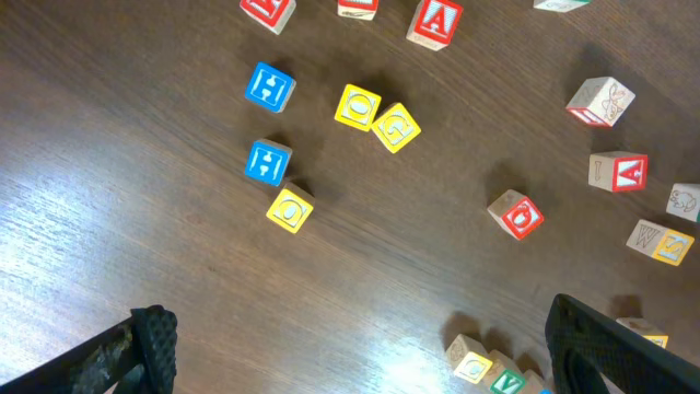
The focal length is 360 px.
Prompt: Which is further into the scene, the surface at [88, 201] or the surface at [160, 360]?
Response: surface at [88, 201]

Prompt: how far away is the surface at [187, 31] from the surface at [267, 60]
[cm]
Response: 7.0

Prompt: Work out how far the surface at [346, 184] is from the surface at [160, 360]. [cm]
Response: 26.0

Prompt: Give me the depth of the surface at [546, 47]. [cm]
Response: 31.1

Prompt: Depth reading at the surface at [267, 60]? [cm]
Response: 30.5

